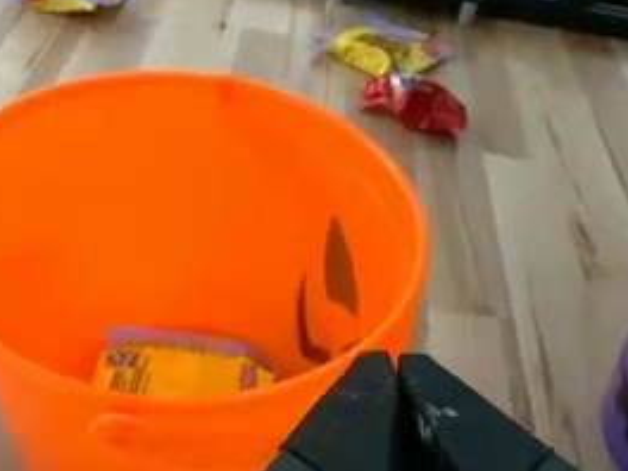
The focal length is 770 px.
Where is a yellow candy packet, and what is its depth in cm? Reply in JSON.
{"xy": [153, 360], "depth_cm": 30.6}
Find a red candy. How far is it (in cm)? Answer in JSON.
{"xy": [403, 96], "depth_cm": 47.3}
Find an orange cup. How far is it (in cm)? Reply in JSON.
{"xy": [165, 201], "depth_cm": 29.8}
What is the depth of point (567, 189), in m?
0.469
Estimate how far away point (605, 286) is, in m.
0.409
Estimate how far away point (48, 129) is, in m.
0.259
